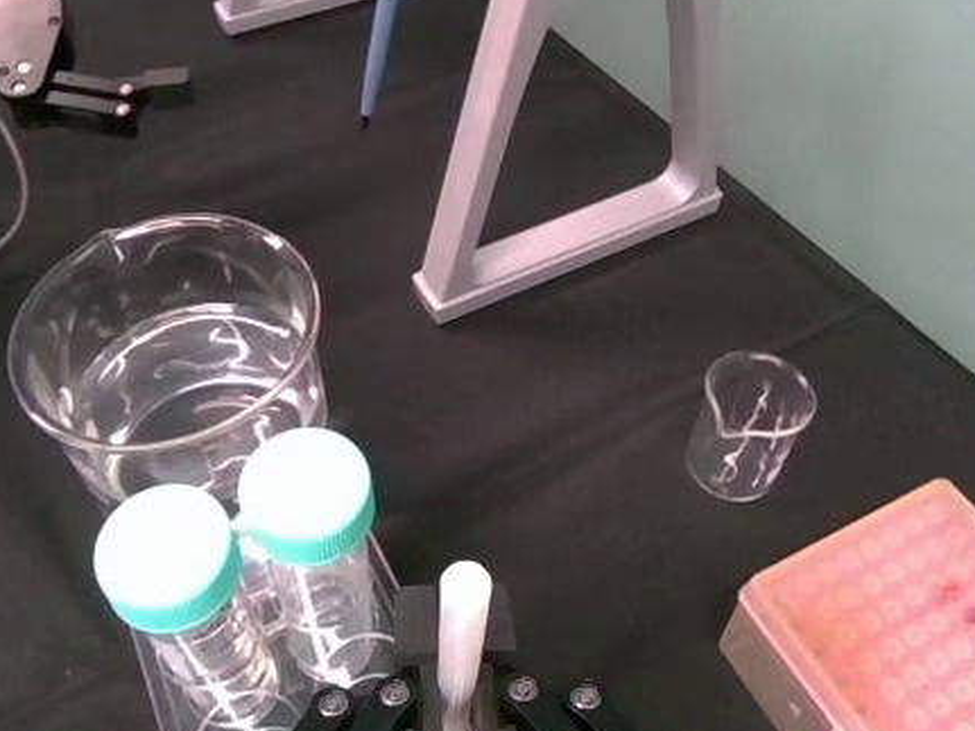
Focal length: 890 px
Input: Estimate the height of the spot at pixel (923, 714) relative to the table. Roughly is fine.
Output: 51 millimeters
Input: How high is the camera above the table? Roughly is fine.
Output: 320 millimeters
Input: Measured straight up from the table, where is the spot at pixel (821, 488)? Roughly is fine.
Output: 0 millimeters
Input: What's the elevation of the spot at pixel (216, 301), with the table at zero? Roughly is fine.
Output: 87 millimeters
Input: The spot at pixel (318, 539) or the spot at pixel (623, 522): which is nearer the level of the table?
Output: the spot at pixel (623, 522)
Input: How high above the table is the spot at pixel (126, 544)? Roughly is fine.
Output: 122 millimeters
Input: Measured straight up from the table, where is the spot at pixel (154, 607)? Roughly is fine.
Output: 120 millimeters
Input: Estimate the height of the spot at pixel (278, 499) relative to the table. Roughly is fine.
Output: 122 millimeters
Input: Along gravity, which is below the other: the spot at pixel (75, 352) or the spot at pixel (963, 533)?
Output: the spot at pixel (963, 533)
